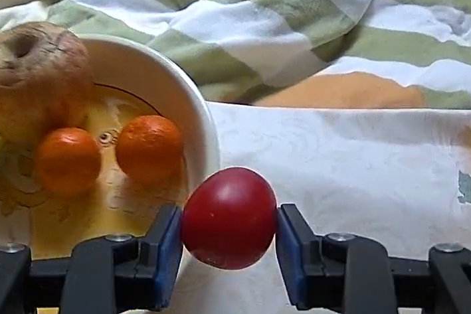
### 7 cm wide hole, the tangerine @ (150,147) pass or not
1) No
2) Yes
2

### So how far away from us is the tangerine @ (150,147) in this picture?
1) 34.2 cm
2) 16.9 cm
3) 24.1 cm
3

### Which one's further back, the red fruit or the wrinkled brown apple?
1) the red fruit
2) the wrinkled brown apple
2

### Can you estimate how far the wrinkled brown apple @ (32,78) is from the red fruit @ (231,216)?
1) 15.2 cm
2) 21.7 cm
1

